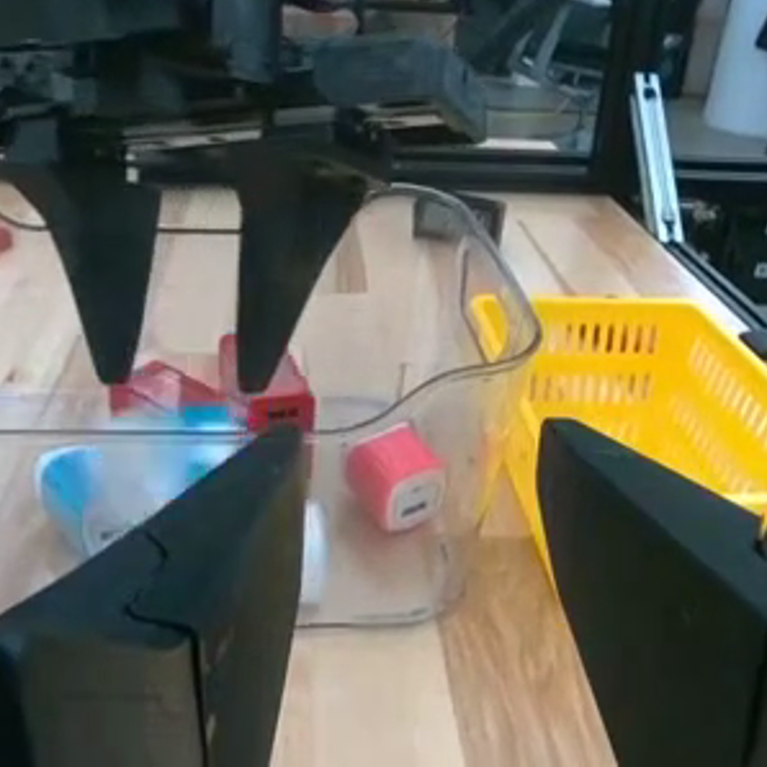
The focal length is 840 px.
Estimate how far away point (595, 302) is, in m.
0.405
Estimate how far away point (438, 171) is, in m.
0.756
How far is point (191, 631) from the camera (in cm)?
5.7
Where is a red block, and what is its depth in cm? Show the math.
Pixel: (163, 389)
Opposite edges: (108, 388), (203, 384)
Size in the image = sqrt((203 - 108)^2 + (388 - 384)^2) = 95 px
Physical size: about 3.7 cm
Depth = focal length * physical size / size in the image = 840 * 3.7 / 95 = 32.7 cm
